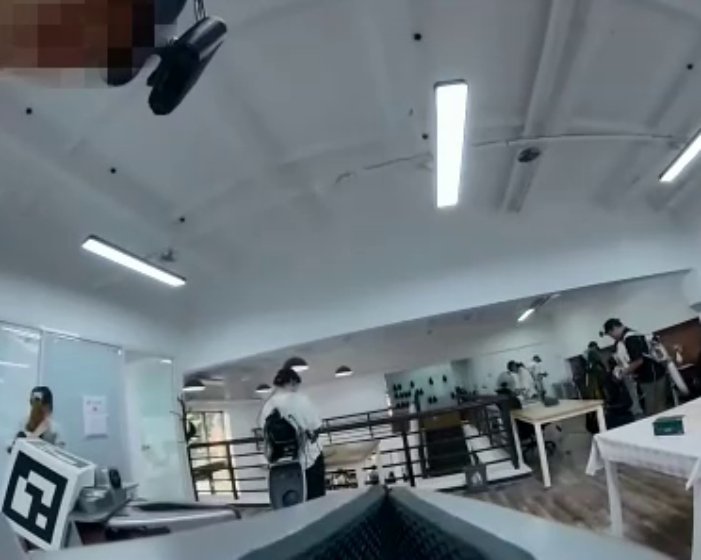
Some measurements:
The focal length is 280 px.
<question>Estimate the distance between the camera and the spot at pixel (455, 183). A rough figure will do.</question>
<answer>9 ft.</answer>
<question>depth from camera for the spot at pixel (458, 281)
A rough figure will do.</question>
<answer>13 ft.</answer>
<question>Report the depth value at the spot at pixel (534, 278). A rough figure will do.</question>
<answer>12 ft.</answer>
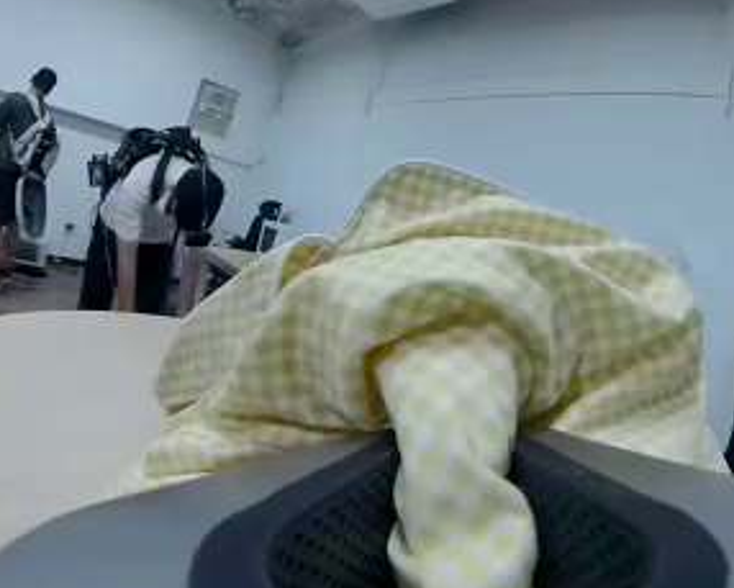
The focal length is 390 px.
<question>Estimate the distance between the camera and the spot at pixel (232, 206). A rough figure will do.</question>
<answer>17 ft.</answer>
<question>depth from camera for the spot at pixel (676, 39)
A rough figure will do.</question>
<answer>5 ft.</answer>
<question>Report the depth value at the spot at pixel (663, 91). A rough figure will do.</question>
<answer>5 ft.</answer>
